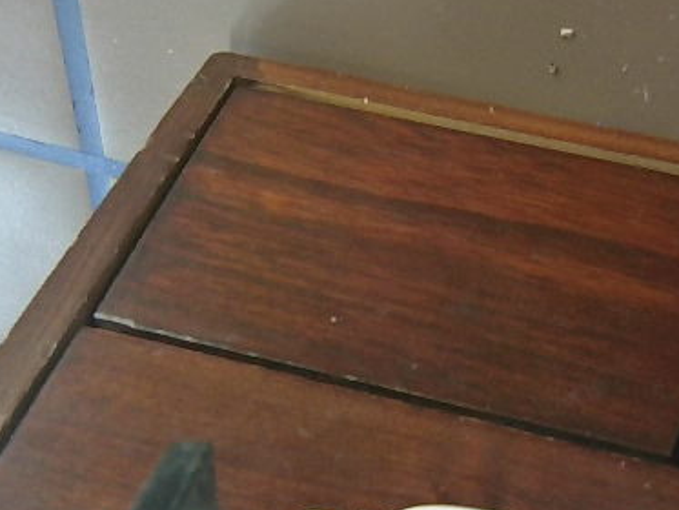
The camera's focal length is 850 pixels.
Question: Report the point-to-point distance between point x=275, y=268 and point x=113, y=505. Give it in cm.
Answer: 7.1 cm

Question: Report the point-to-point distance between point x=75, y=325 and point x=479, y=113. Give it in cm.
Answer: 13.7 cm

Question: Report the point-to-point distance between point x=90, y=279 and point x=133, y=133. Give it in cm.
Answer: 12.5 cm

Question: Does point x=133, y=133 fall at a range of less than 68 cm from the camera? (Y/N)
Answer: Y

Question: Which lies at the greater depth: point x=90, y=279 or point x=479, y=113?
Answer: point x=479, y=113

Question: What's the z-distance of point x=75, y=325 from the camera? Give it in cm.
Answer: 20.9 cm

